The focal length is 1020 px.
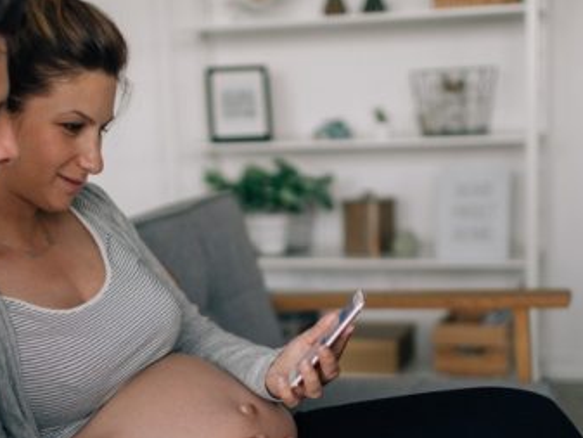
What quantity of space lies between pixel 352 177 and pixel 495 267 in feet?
2.05

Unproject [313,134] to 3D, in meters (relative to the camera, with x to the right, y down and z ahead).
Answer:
(0.08, -0.30, 3.66)

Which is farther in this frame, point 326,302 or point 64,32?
point 326,302

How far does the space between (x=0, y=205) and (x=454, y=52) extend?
246cm

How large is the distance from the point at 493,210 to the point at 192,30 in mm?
1212

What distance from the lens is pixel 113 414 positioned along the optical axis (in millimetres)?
1304

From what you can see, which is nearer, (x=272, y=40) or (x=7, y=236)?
(x=7, y=236)

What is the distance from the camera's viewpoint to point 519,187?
3575 mm

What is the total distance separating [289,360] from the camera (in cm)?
143

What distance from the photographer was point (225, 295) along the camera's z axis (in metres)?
2.09

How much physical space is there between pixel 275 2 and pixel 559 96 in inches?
40.6

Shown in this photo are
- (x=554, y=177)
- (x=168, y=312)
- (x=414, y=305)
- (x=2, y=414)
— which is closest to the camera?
(x=2, y=414)

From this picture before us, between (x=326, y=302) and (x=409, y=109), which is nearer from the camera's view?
(x=326, y=302)

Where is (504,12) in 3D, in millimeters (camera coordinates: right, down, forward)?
(681, -658, 3307)

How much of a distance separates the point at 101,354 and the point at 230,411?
19cm

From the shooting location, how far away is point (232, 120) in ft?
11.8

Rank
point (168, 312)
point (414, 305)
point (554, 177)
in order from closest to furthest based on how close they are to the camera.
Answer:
point (168, 312) < point (414, 305) < point (554, 177)

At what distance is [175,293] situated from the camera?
1.56 meters

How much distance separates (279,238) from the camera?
11.6ft

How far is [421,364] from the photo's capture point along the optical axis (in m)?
3.71

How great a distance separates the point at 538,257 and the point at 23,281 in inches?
93.3

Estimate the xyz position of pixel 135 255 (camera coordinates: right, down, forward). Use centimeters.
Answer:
(-23, 5, 150)

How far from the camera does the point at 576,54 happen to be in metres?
3.45
